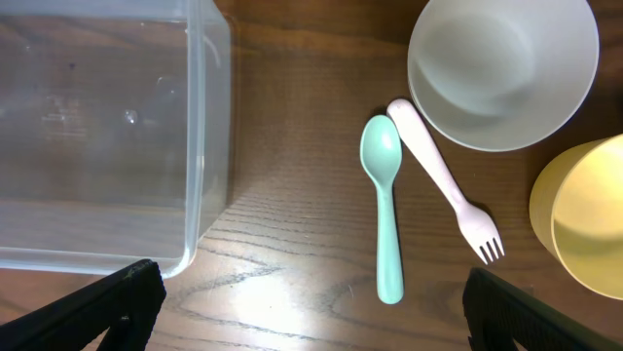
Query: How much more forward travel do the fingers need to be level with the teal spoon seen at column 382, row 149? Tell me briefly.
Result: The teal spoon: 0.170 m.
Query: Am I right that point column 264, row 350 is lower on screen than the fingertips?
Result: Yes.
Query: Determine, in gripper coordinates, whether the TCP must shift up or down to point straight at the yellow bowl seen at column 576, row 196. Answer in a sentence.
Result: Shift down.
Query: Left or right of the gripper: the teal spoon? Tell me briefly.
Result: Confirmed: right.
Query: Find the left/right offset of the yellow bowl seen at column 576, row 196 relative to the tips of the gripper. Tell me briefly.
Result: Best guess: 0.216 m right.
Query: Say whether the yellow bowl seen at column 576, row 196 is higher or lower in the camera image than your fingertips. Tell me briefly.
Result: In the camera image, the yellow bowl seen at column 576, row 196 appears higher than the fingertips.
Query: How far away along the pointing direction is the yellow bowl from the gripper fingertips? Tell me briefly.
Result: Approximately 0.153 m.
